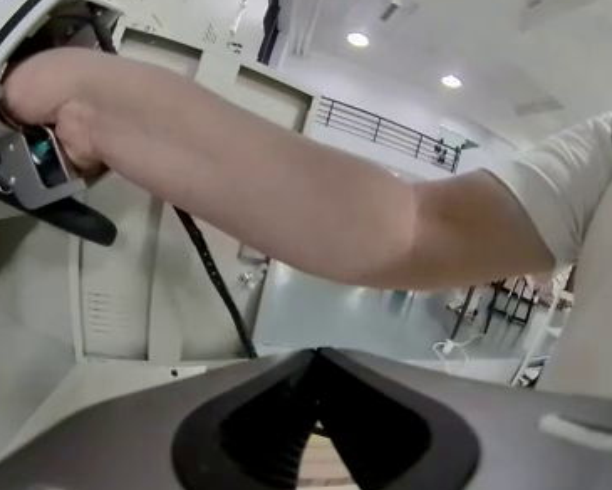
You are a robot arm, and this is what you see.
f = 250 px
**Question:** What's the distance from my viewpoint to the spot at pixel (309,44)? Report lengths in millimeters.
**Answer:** 4713 millimeters

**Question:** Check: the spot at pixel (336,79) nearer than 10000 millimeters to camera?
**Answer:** yes

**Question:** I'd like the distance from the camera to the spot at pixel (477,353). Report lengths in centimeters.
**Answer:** 188.9 centimeters

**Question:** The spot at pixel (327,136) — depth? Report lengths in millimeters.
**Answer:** 5749 millimeters

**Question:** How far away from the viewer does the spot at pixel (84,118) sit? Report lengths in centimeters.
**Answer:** 11.5 centimeters

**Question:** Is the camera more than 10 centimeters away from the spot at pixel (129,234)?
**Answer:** yes

